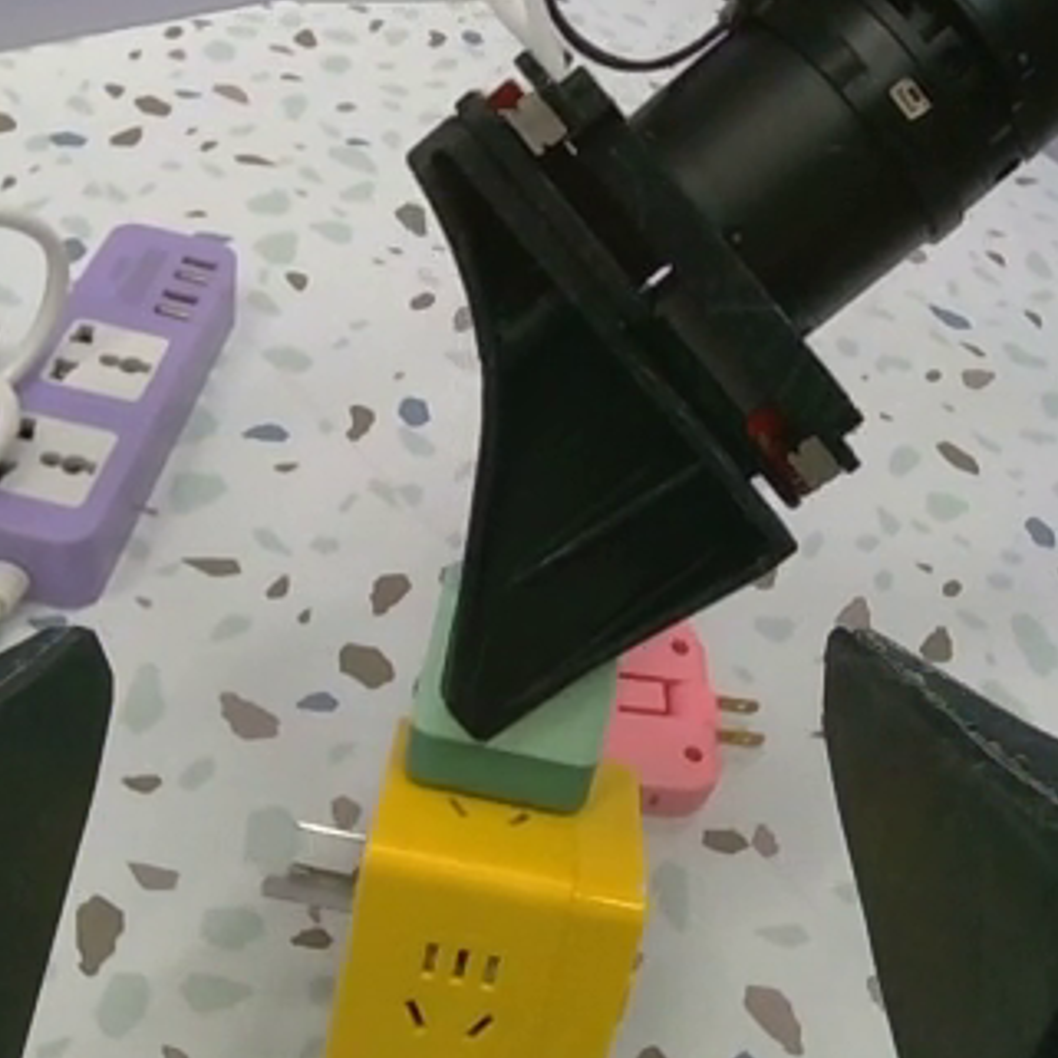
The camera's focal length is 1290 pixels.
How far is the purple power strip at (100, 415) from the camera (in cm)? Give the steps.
True size ≈ 5.0 cm
Endpoints: (28, 380), (170, 450)
Size in the image = √((170 - 28)² + (450 - 380)²) = 158 px
Depth = focal length × true size / size in the image = 1290 × 5.0 / 158 = 40.8 cm
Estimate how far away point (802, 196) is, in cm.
22.8
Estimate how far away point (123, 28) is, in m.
0.645
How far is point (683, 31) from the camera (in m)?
0.780
